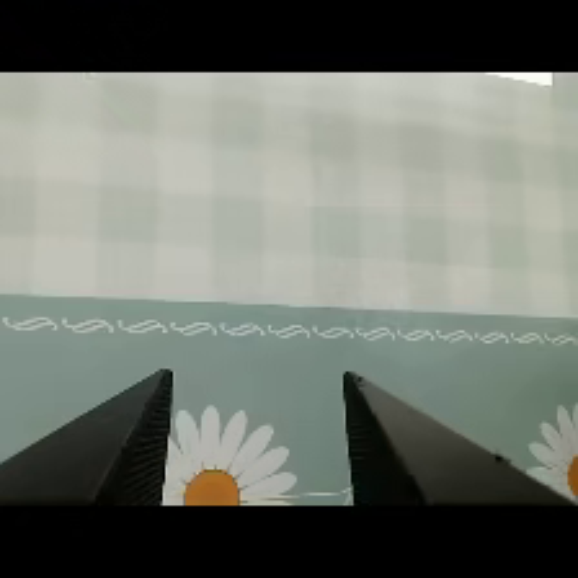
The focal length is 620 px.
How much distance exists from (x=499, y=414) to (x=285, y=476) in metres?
0.18

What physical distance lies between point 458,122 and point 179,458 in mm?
352

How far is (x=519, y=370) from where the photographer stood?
501 millimetres

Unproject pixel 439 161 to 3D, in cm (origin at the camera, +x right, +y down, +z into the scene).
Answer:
(14.0, -11.3, 50.7)

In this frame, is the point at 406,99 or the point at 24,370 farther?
the point at 406,99

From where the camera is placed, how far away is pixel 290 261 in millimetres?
450

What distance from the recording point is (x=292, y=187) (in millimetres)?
460

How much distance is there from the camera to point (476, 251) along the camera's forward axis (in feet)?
1.66

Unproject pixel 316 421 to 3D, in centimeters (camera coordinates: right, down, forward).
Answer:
(3.3, 8.7, 43.7)

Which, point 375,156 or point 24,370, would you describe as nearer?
point 24,370

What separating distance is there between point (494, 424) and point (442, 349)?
7.3 centimetres

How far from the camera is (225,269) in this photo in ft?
1.42

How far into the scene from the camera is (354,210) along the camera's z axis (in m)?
0.47

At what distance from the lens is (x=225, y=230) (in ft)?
1.44

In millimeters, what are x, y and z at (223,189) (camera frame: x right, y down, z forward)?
(-33, -78, 442)

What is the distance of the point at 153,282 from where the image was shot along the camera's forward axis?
41.5cm

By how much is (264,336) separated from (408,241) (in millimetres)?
143

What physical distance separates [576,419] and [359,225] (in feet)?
0.80

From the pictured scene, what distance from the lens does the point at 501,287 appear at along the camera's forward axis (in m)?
0.51

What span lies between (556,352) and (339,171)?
23.7cm
